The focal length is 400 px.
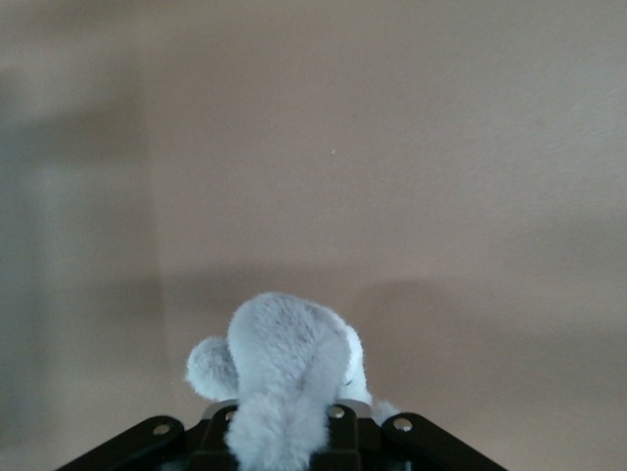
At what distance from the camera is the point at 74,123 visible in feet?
0.97

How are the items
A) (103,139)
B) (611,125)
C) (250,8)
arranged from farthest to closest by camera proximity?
1. (103,139)
2. (250,8)
3. (611,125)

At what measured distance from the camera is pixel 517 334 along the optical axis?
217 mm

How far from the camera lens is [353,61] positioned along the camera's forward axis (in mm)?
234

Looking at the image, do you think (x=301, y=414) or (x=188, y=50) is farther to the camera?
(x=188, y=50)

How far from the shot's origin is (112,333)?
29.6 cm

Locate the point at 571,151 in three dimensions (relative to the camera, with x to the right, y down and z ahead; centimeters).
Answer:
(13.6, -4.5, 20.5)

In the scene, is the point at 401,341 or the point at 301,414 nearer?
the point at 301,414

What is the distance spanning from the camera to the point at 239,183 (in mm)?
259

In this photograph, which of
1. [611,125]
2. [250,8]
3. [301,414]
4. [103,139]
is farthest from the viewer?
[103,139]

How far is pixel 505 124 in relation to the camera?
21.3cm

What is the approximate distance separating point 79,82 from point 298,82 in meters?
0.17

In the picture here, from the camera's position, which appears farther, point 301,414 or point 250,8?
point 250,8

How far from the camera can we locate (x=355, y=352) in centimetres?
14.6

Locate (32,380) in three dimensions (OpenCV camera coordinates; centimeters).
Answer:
(-23.0, 11.8, 32.3)

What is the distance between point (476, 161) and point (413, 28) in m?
0.08

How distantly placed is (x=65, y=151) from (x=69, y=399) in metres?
0.19

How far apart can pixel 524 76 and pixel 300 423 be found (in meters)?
0.21

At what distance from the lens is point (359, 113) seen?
0.770 ft

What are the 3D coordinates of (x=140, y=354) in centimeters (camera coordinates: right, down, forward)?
(-12.7, 8.7, 29.0)

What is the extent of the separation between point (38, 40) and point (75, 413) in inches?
11.36

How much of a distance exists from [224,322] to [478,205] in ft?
0.58

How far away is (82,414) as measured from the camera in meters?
0.31
